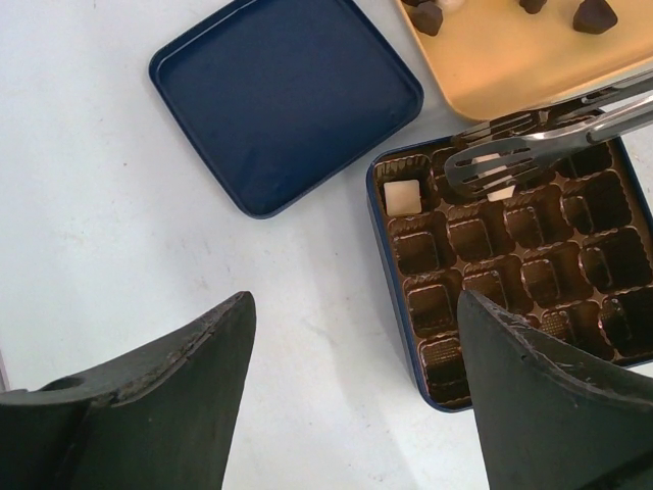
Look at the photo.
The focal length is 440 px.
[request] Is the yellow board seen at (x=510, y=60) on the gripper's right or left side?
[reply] right
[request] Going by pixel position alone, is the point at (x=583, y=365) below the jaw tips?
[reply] yes
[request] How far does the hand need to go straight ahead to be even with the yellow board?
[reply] approx. 28.8cm
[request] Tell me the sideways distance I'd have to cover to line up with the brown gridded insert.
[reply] right: 14.1cm
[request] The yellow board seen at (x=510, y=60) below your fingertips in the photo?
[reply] no
